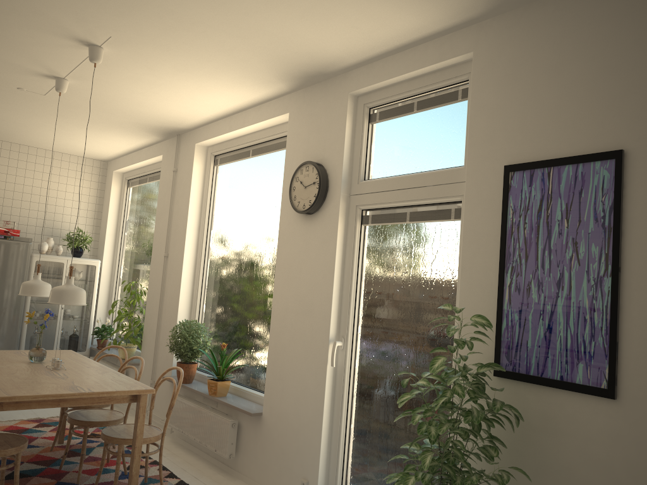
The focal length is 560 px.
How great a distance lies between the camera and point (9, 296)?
6206 millimetres

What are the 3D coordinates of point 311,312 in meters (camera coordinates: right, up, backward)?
(-0.08, -0.49, -3.73)

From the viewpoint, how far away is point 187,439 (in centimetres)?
483

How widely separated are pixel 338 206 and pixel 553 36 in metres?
1.60

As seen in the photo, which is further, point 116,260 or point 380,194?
point 116,260

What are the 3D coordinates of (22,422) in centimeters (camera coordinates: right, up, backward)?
(-278, -170, -517)

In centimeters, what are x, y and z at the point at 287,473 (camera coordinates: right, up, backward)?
(-24, -157, -373)

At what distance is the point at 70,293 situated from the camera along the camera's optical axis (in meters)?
3.44

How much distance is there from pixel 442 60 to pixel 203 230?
3.06 metres

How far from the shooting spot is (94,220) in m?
7.31

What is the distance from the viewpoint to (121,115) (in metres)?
5.21

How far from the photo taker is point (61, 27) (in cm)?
341

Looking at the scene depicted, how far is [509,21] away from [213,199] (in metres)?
3.33

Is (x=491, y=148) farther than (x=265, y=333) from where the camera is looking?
No

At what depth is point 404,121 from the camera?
3.45 metres

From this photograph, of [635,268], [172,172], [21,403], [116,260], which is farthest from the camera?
[116,260]

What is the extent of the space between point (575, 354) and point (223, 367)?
2973 millimetres

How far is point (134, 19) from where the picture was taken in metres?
3.22

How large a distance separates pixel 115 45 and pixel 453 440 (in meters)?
3.09

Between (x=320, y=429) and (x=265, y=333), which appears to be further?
(x=265, y=333)

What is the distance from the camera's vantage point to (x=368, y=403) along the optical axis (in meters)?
3.39

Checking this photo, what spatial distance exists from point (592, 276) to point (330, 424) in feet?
6.33

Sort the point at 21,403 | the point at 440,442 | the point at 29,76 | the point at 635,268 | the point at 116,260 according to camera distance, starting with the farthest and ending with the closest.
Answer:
the point at 116,260 > the point at 29,76 > the point at 21,403 > the point at 440,442 > the point at 635,268
